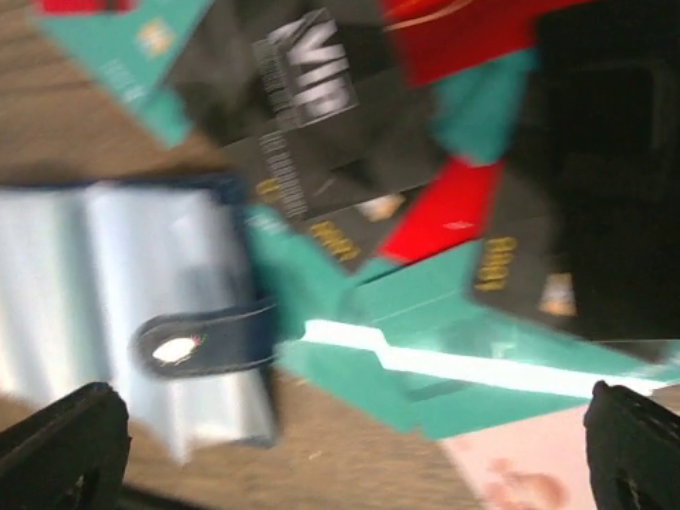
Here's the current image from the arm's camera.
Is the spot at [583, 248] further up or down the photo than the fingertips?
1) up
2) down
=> 1)
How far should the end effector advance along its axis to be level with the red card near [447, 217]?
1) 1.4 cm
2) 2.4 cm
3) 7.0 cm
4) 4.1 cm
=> 3)
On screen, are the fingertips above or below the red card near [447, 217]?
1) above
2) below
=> 2)
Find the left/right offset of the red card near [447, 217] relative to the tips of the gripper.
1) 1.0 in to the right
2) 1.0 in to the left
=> 1)
